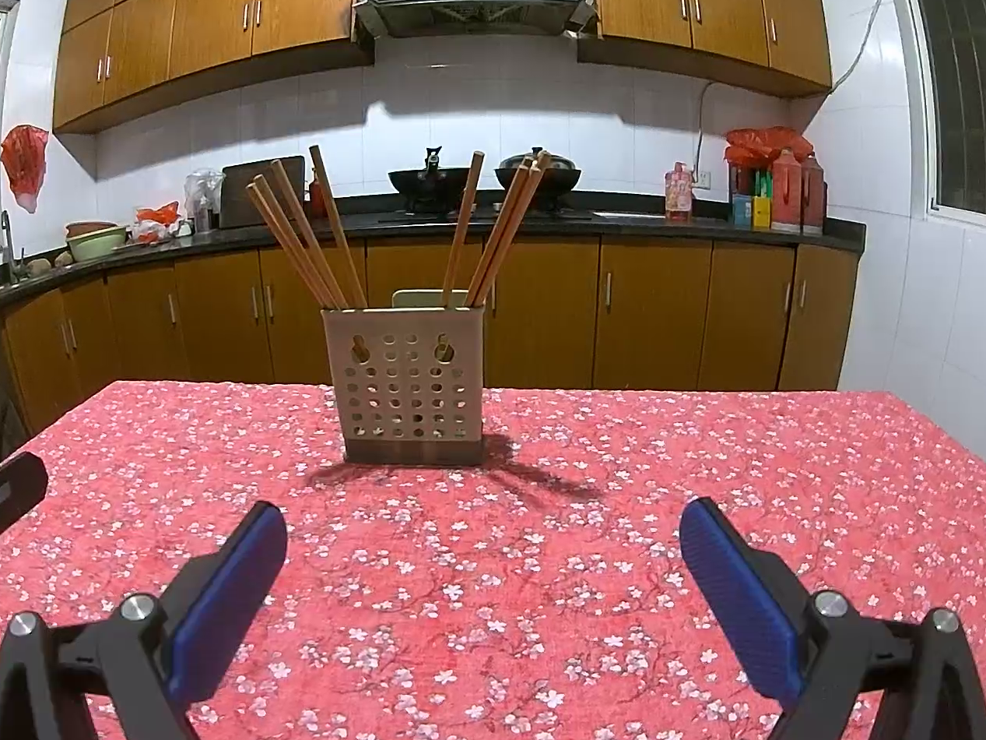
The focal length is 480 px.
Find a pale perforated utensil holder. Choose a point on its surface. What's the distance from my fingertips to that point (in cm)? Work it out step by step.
Where the fingertips would meet: at (488, 505), depth ≈ 12.9 cm
Pale perforated utensil holder: at (406, 369), depth ≈ 39.1 cm
Forward = object depth - fingertip depth = 39.1 - 12.9 = 26.2 cm
Right of the fingertips ≈ -6.5 cm
Down from the fingertips ≈ -4.0 cm
Total distance = sqrt(forward^2 + right^2 + down^2) = sqrt(26.2^2 + (-6.5)^2 + (-4.0)^2) = 27.3 cm
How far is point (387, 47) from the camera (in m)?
1.72
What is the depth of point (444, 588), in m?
0.28
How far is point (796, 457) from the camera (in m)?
0.41
